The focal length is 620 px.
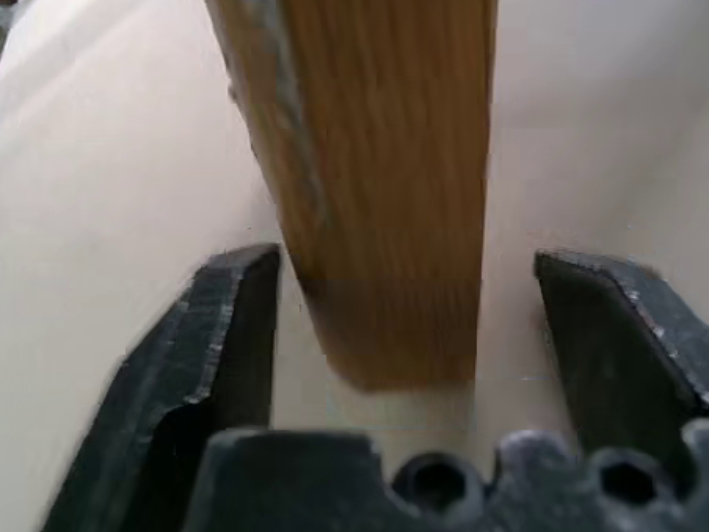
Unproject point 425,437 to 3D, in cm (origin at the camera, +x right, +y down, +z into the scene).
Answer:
(1.3, 3.0, 11.0)

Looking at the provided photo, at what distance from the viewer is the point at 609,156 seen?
0.116 metres

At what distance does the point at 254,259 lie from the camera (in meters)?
0.097

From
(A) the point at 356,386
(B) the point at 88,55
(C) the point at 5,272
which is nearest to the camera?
(A) the point at 356,386

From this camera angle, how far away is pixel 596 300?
0.086 metres

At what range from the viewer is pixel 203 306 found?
0.261ft

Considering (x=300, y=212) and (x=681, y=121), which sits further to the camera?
(x=681, y=121)

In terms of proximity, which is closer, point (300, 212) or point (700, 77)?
point (300, 212)

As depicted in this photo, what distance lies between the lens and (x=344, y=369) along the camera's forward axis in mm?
109

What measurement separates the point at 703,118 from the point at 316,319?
0.080 m

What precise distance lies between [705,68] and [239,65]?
9.3 cm

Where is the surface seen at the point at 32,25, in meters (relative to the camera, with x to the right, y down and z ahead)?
(-0.214, -0.159, 0.408)

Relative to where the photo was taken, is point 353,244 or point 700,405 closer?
point 700,405

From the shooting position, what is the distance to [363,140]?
7.6 cm

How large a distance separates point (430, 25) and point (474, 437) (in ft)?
0.221

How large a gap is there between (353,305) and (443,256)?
0.017 m

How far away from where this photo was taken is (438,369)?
0.106 meters

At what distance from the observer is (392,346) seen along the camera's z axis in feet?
0.335

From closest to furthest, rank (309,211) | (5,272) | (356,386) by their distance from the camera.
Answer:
1. (309,211)
2. (356,386)
3. (5,272)

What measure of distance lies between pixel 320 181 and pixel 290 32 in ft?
0.062

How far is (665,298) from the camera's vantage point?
7.9 centimetres

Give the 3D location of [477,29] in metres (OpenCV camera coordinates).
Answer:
(0.014, -0.027, 0.069)

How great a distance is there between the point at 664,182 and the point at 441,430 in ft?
0.193
